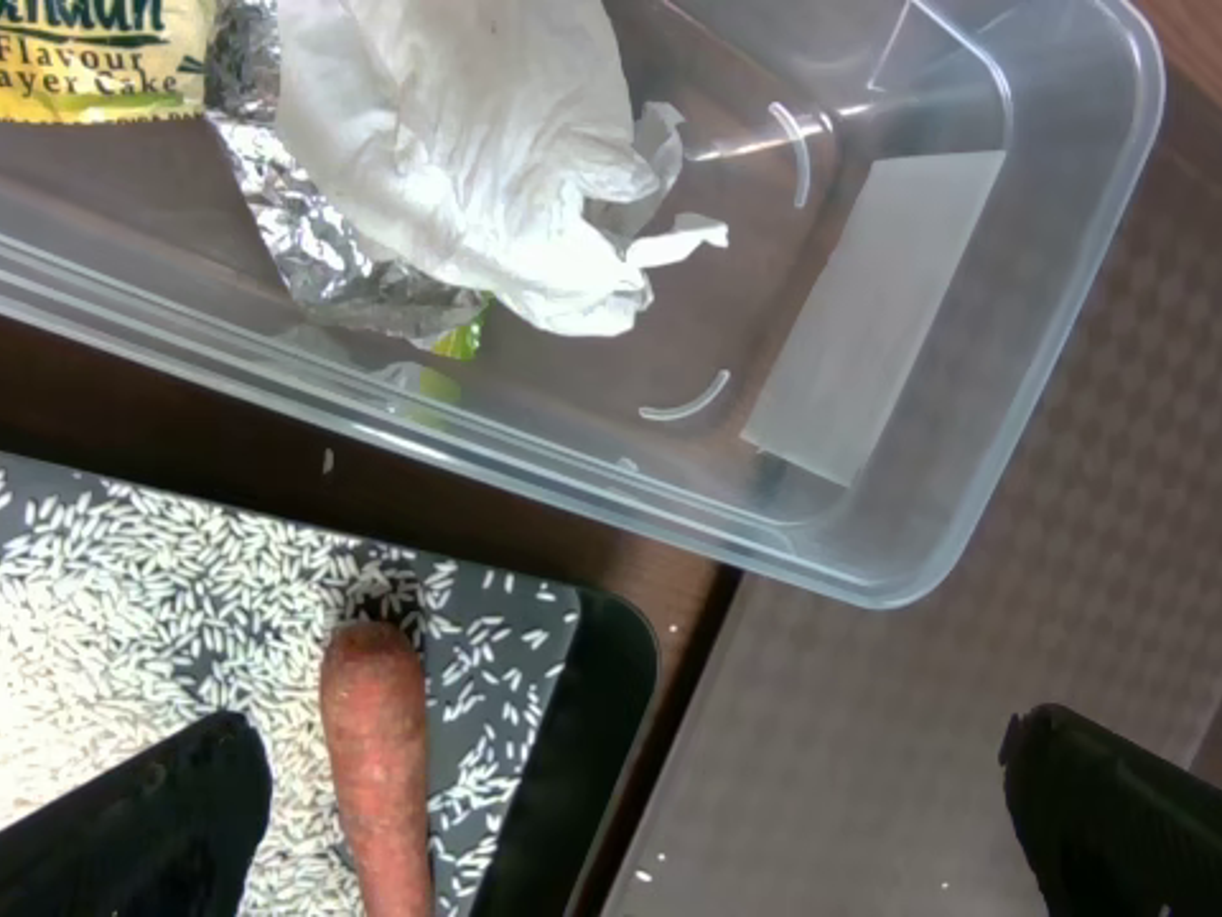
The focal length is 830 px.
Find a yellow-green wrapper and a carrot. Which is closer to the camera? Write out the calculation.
Yellow-green wrapper: pixel (49, 62), depth ≈ 17.1 cm
Carrot: pixel (372, 676), depth ≈ 21.1 cm
Depths: 17.1 < 21.1
Answer: yellow-green wrapper
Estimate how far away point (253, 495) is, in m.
0.218
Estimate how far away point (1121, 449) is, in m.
0.325
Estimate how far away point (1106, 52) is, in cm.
16.6
